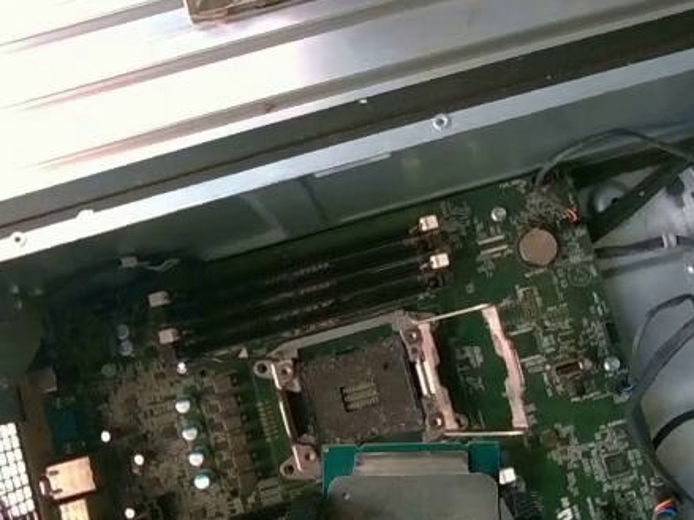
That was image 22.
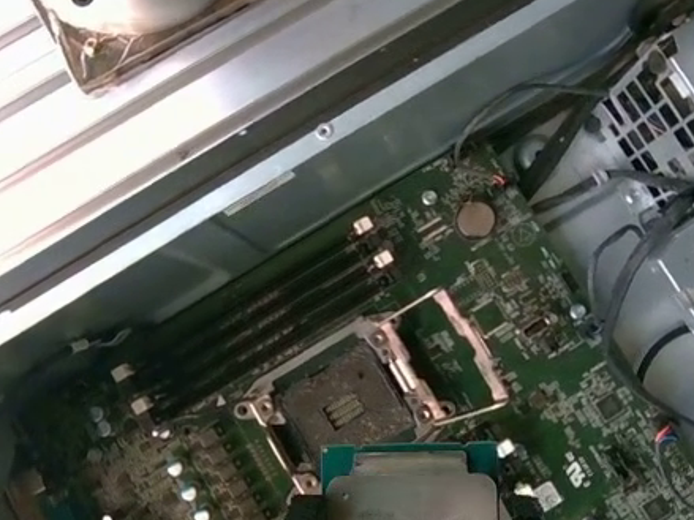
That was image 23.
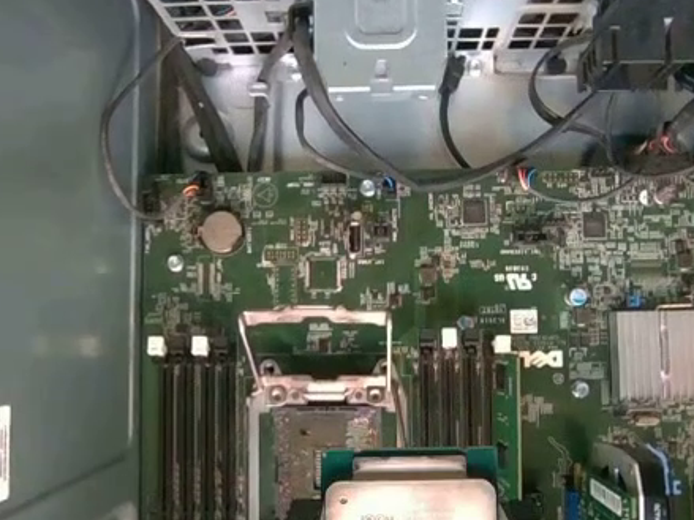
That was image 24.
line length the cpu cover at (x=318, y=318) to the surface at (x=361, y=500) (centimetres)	15.3
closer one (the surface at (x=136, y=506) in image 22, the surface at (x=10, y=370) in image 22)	surface at (x=10, y=370) in image 22
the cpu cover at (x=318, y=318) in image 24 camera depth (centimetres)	30.3
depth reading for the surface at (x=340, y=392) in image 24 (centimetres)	29.2
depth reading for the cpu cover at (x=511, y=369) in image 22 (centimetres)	32.8
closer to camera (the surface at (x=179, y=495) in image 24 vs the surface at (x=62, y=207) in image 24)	surface at (x=62, y=207) in image 24
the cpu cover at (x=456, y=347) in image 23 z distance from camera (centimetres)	33.4
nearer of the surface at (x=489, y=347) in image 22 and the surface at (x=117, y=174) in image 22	surface at (x=117, y=174) in image 22
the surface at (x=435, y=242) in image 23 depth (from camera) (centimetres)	34.1
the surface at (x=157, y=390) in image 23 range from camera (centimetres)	33.9
